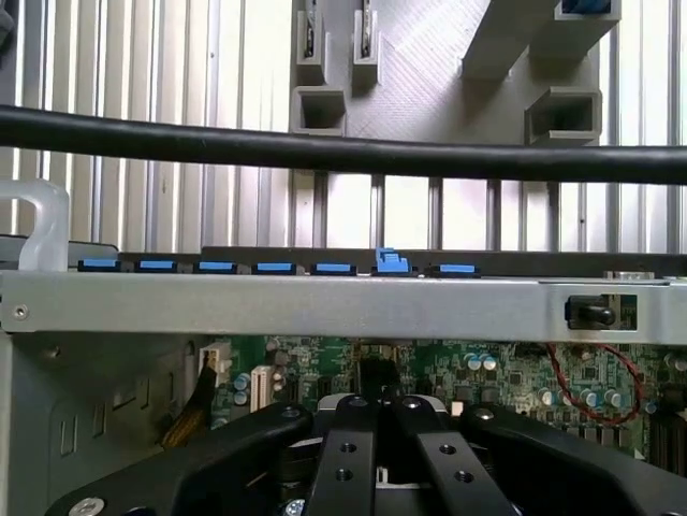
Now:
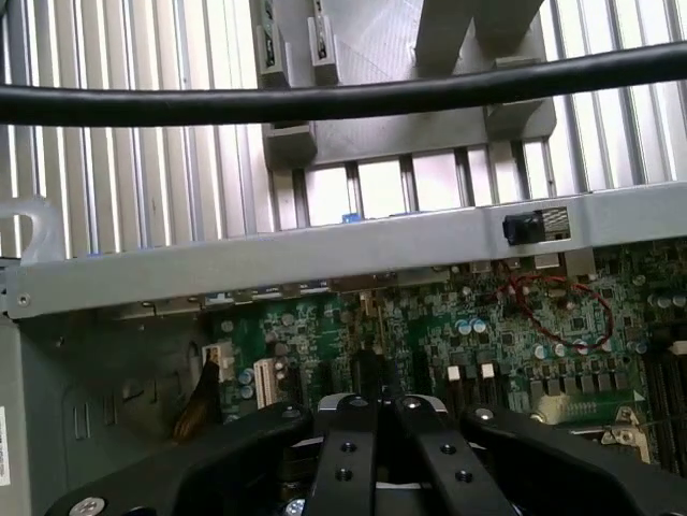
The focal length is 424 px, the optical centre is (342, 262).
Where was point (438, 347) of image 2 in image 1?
[443, 378]
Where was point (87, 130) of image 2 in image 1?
[101, 99]
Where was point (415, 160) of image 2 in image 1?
[446, 179]
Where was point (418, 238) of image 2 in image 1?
[469, 307]
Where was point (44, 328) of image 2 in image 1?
[39, 338]
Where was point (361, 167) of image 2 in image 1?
[388, 177]
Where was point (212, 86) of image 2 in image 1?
[240, 70]
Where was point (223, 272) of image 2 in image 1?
[249, 314]
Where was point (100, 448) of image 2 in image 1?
[85, 462]
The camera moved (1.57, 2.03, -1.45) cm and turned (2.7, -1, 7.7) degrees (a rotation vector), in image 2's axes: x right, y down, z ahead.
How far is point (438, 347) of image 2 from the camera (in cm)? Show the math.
In image 1: (443, 378)
Lens distortion: small
With the camera's turn undone = (443, 378) rotated by (-2.7, 1, -7.7) degrees = (469, 385)
Disparity in y = 385 - 347 = 38 px
Pixels from centre = 385 - 262 = 123 px
Depth = (focal length * move down - pixels from centre * move ahead) / disparity = (424 * 2.03 - 123 * (-1.45)) / 38 = (860.72 - (-178.35)) / 38 = 1039.07 / 38 = 27.3 cm
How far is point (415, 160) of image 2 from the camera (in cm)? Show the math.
In image 1: (446, 179)
Lens distortion: small
With the camera's turn undone = (446, 179) rotated by (-2.7, 1, -7.7) degrees = (442, 186)
Disparity in x = 442 - 415 = 27 px
Pixels from centre = 442 - 342 = 100 px
Depth = (focal length * move right - pixels from centre * move ahead) / disparity = (424 * 1.57 - 100 * (-1.45)) / 27 = (665.68 - (-145)) / 27 = 810.68 / 27 = 30.0 cm
